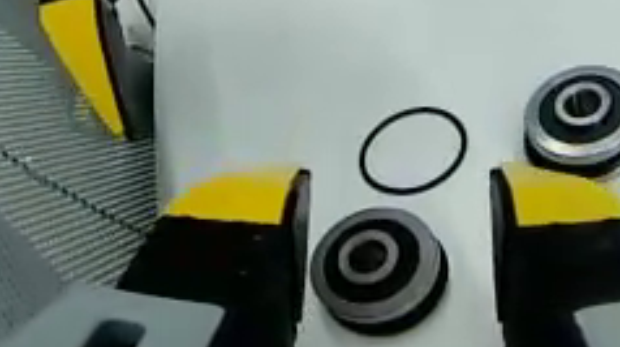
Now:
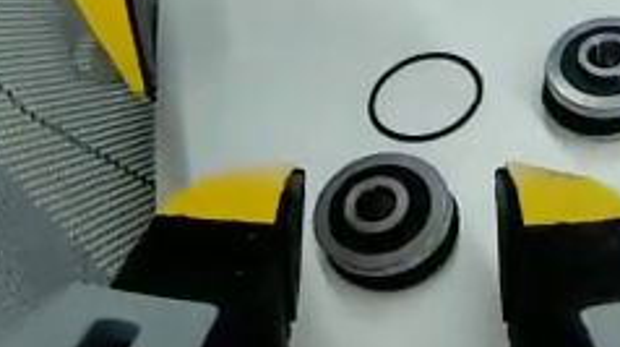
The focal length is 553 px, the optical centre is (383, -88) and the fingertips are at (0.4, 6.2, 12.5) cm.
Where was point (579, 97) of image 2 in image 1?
[558, 147]
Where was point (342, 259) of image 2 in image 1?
[338, 308]
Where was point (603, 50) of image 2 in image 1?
[579, 99]
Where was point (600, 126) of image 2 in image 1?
[579, 170]
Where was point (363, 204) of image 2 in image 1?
[355, 257]
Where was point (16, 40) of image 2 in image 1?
[14, 102]
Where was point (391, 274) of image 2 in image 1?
[384, 320]
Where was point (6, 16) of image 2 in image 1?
[4, 80]
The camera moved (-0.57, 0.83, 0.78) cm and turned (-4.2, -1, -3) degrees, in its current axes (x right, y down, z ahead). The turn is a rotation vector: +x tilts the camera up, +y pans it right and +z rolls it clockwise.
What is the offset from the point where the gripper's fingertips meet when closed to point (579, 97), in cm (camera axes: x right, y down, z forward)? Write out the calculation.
Match in image 1: (558, 147)
Lens distortion: significant, but it mostly cancels in the depth
Corrected for the turn = (558, 147) rotated by (4.2, 1, 3) degrees = (552, 110)
Shift in x = 552 - 579 = -27 px
Pixels from centre = 552 - 383 = 169 px
Depth = (focal length * move right - pixels from centre * move ahead) / shift = (553 * (-0.57) - 169 * 0.78) / (-27) = (-315.21 - 131.82) / (-27) = -447.03 / (-27) = 16.6 cm
Right of the camera ~ 6.4 cm
Down from the camera ~ 6.1 cm
From the fingertips = (right, down, depth) - fingertips = (6.4, 6.1, 16.6) - (0.4, 6.2, 12.5) = (6.0, -0.1, 4.1) cm
Between the fingers? no
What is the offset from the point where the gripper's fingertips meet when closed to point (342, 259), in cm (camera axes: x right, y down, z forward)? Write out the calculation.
Match in image 1: (338, 308)
Lens distortion: too large to triangulate
Depth ~ 13.4 cm
Right of the camera ~ -1.1 cm
Down from the camera ~ 9.8 cm
From the fingertips = (right, down, depth) - fingertips = (-1.1, 9.8, 13.4) - (0.4, 6.2, 12.5) = (-1.5, 3.6, 0.9) cm
Between the fingers? no
